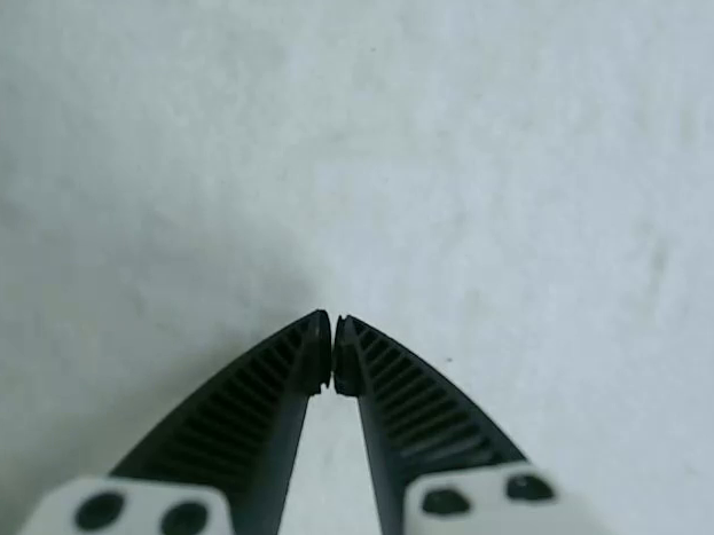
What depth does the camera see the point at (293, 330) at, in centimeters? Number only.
12.4
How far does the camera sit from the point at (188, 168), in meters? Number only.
0.141
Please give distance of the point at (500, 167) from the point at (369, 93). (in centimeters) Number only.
4.7
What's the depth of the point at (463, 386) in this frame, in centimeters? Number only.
16.7
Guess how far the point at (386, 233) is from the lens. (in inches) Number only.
6.1
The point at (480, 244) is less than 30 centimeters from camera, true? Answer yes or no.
yes
